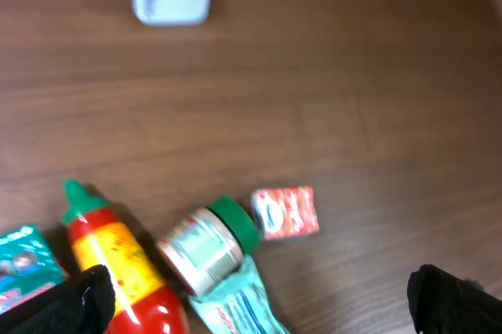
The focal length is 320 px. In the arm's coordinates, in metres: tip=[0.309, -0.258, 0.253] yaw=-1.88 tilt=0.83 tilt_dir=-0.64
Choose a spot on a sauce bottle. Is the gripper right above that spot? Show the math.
Sauce bottle: pixel (150, 320)
Where the gripper would land: (187, 276)
Gap right in the picture ≈ -0.027 m
Gap up in the picture ≈ -0.035 m
Picture right, in the arm's axes = (cos(yaw), sin(yaw)) = (cos(-1.88), sin(-1.88)) = (-0.304, -0.953)
Picture up, in the arm's axes = (-sin(yaw), cos(yaw)) = (0.953, -0.304)
Move = gap right × picture right + gap up × picture up = -0.027 × (-0.304, -0.953) + (-0.035) × (0.953, -0.304) = (-0.025, 0.036) m
Goal = tip + move = (0.309, -0.258) + (-0.025, 0.036) = (0.284, -0.222) m
Length of the move = √((-0.025)² + 0.036²) = 0.044 m
Lined up (within 0.02 m)? 0.044 ≥ 0.02, so no
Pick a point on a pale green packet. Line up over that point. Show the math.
Pale green packet: pixel (234, 311)
Where the gripper would land: (187, 276)
Gap right in the picture ≈ 0.051 m
Gap up in the picture ≈ -0.032 m
Picture right, in the arm's axes = (cos(yaw), sin(yaw)) = (cos(-1.88), sin(-1.88)) = (-0.304, -0.953)
Picture up, in the arm's axes = (-sin(yaw), cos(yaw)) = (0.953, -0.304)
Move = gap right × picture right + gap up × picture up = 0.051 × (-0.304, -0.953) + (-0.032) × (0.953, -0.304) = (-0.046, -0.039) m
Goal = tip + move = (0.309, -0.258) + (-0.046, -0.039) = (0.263, -0.297) m
Length of the move = √((-0.046)² + (-0.039)²) = 0.060 m
Lined up before the move (within 0.02 m)? 0.060 ≥ 0.02, so no
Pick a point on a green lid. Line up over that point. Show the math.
Green lid: pixel (225, 207)
Where the gripper would land: (187, 276)
Gap right in the picture ≈ 0.032 m
Gap up in the picture ≈ 0.066 m
Picture right, in the arm's axes = (cos(yaw), sin(yaw)) = (cos(-1.88), sin(-1.88)) = (-0.304, -0.953)
Picture up, in the arm's axes = (-sin(yaw), cos(yaw)) = (0.953, -0.304)
Move = gap right × picture right + gap up × picture up = 0.032 × (-0.304, -0.953) + 0.066 × (0.953, -0.304) = (0.053, -0.051) m
Goal = tip + move = (0.309, -0.258) + (0.053, -0.051) = (0.362, -0.309) m
Length of the move = √(0.053² + (-0.051)²) = 0.074 m
Lined up before the move (within 0.02 m)? 0.074 ≥ 0.02, so no
